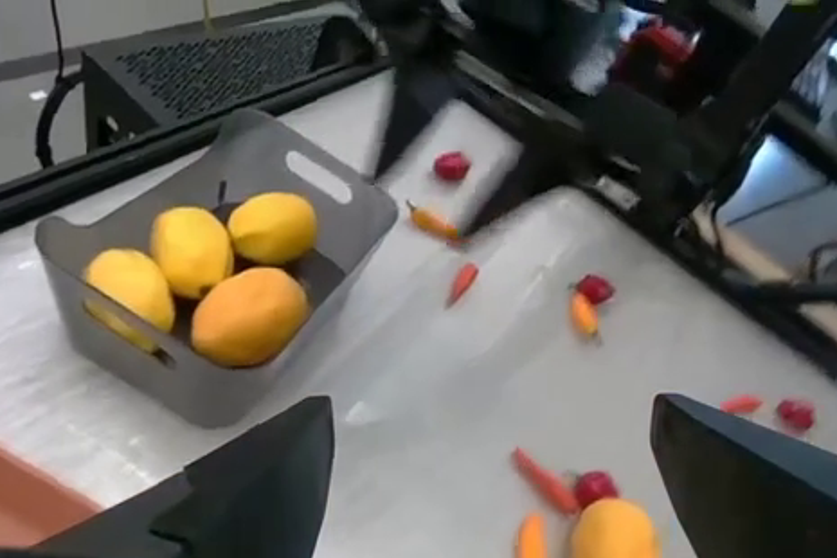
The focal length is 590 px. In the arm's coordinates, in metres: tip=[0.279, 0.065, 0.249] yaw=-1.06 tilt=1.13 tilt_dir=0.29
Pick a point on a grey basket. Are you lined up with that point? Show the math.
Grey basket: at (261, 157)
Spot straight below the gripper: below the picture
Offset right in the picture ≈ -0.069 m
Offset up in the picture ≈ 0.325 m
Picture right, in the arm's axes = (cos(yaw), sin(yaw)) = (cos(-1.06), sin(-1.06)) = (0.489, -0.872)
Picture up, in the arm's axes = (-sin(yaw), cos(yaw)) = (0.872, 0.489)
Move = offset right × picture right + offset up × picture up = -0.069 × (0.489, -0.872) + 0.325 × (0.872, 0.489) = (0.250, 0.219) m
Goal = tip + move = (0.279, 0.065) + (0.250, 0.219) = (0.529, 0.284) m
Distance to move = √(0.250² + 0.219²) = 0.332 m
Lined up (within 0.02 m)? 0.332 ≥ 0.02, so no
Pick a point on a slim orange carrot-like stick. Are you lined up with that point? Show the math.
Slim orange carrot-like stick: at (542, 477)
Spot straight below the gripper: below the picture
Offset right in the picture ≈ 0.177 m
Offset up in the picture ≈ 0.140 m
Picture right, in the arm's axes = (cos(yaw), sin(yaw)) = (cos(-1.06), sin(-1.06)) = (0.489, -0.872)
Picture up, in the arm's axes = (-sin(yaw), cos(yaw)) = (0.872, 0.489)
Move = offset right × picture right + offset up × picture up = 0.177 × (0.489, -0.872) + 0.140 × (0.872, 0.489) = (0.209, -0.086) m
Goal = tip + move = (0.279, 0.065) + (0.209, -0.086) = (0.488, -0.021) m
Distance to move = √(0.209² + (-0.086)²) = 0.226 m
Lined up (within 0.02 m)? 0.226 ≥ 0.02, so no
